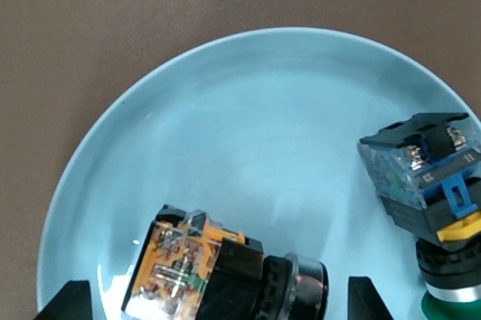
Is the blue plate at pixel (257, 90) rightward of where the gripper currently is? Yes
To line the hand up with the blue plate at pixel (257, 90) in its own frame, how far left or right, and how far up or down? Right: 0.014 m and up: 0.074 m
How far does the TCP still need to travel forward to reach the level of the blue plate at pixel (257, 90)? ~0.017 m
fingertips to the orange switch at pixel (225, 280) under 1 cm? No
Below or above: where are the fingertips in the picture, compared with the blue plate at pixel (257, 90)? Below
